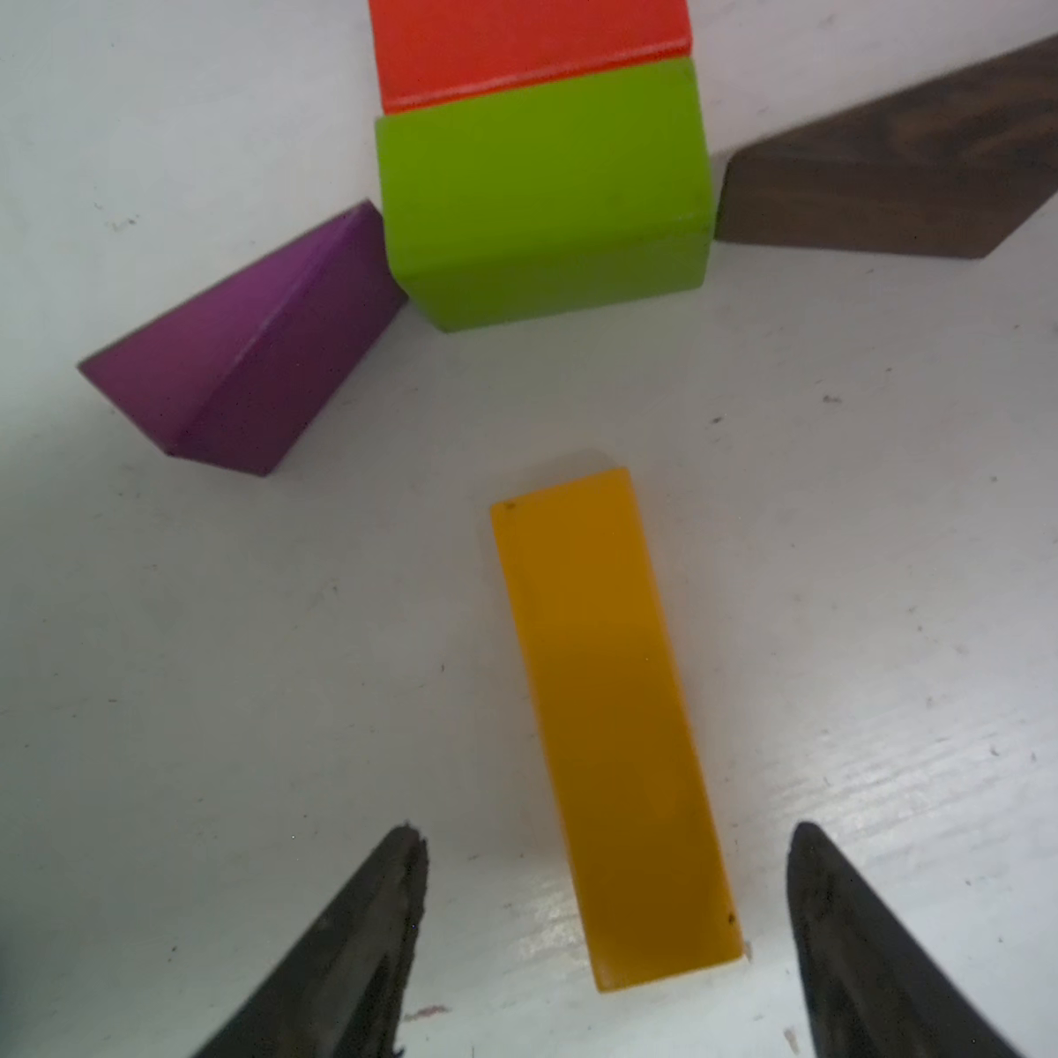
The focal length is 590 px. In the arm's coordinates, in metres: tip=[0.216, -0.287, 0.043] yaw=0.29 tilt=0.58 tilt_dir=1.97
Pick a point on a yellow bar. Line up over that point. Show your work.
Yellow bar: pixel (612, 724)
Going straight down, the gripper lands at: (614, 812)
Error right in the image: about -0.001 m
Error up in the image: about 0.015 m
Image right, in the arm's axes = (cos(yaw), sin(yaw)) = (cos(0.29), sin(0.29)) = (0.958, 0.286)
Image up, in the arm's axes = (-sin(yaw), cos(yaw)) = (-0.286, 0.958)
Move = error right * image right + error up * image up = -0.001 * (0.958, 0.286) + 0.015 * (-0.286, 0.958) = (-0.005, 0.014) m
New position = tip + move = (0.216, -0.287) + (-0.005, 0.014) = (0.211, -0.273) m
Length of the move = sqrt((-0.005)^2 + 0.014^2) = 0.015 m
Lined up before moving (within 0.02 m)? 0.015 < 0.02, so yes
